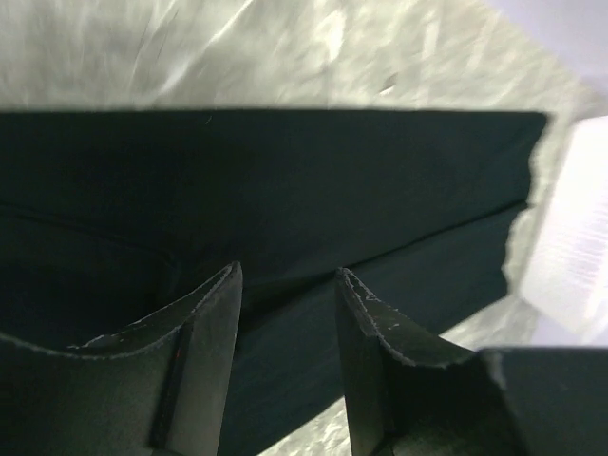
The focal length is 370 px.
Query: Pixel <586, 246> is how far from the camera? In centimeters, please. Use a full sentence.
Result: The camera is separated from pixel <586, 246> by 51.2 centimeters.
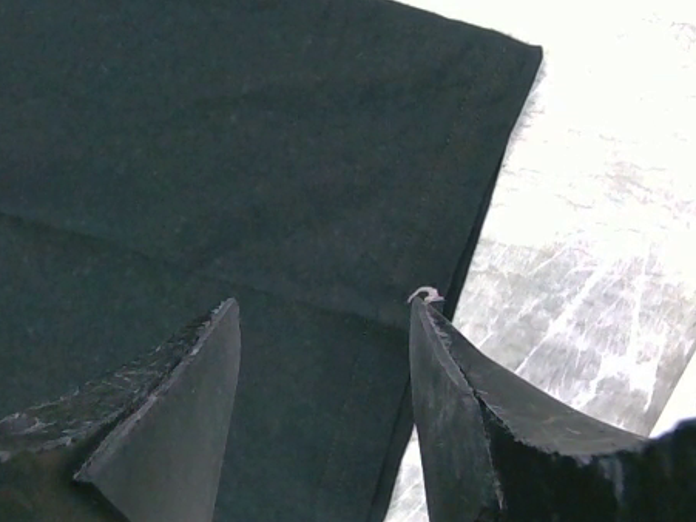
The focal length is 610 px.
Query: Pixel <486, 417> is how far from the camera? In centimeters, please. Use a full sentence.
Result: The camera is separated from pixel <486, 417> by 7.9 centimeters.
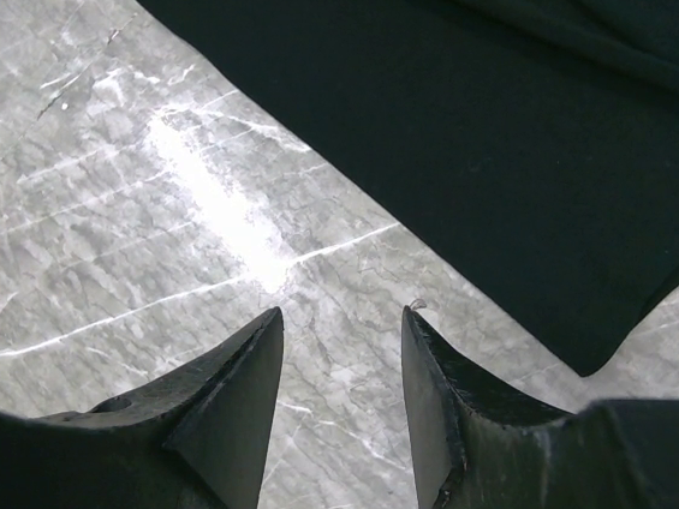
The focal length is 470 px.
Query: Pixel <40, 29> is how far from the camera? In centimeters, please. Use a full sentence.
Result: The camera is separated from pixel <40, 29> by 31.3 centimeters.
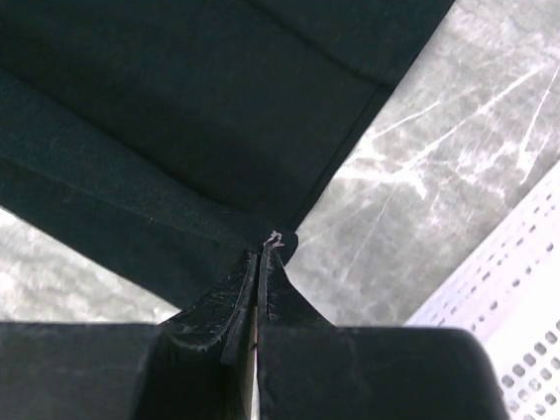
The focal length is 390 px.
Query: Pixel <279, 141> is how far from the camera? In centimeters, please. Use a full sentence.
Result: The camera is separated from pixel <279, 141> by 21.2 centimeters.
